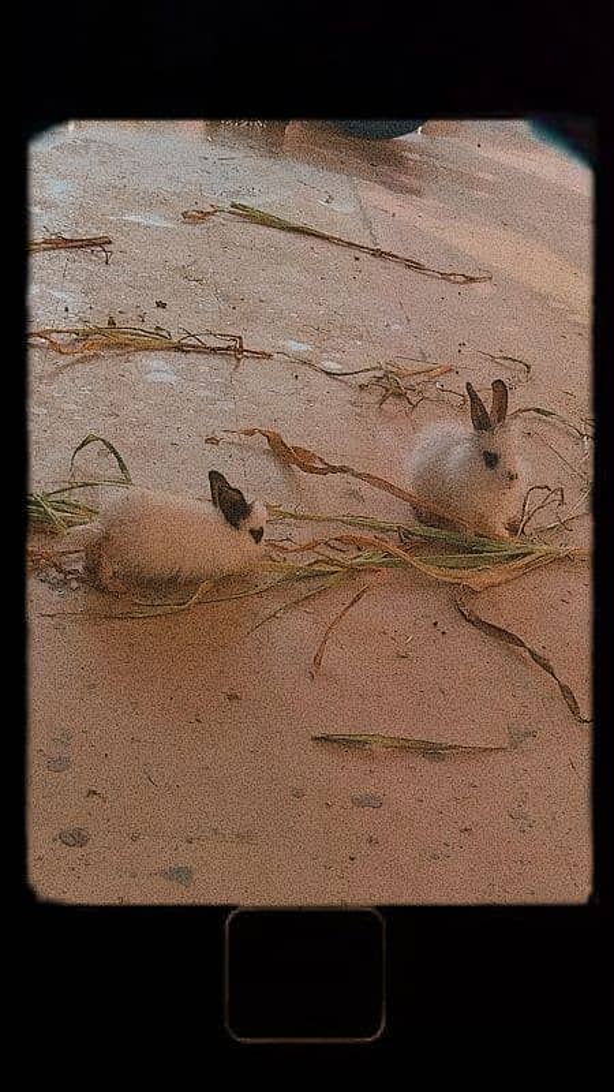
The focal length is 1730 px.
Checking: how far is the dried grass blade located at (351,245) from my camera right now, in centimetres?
Depth: 254.1 cm.
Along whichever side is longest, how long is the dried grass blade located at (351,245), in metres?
Approximately 0.415 m.
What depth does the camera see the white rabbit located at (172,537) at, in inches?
Around 86.9 in.
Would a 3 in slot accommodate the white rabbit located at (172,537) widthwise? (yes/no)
no
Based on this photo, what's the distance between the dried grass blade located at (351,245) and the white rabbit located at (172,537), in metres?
Around 0.594 m.
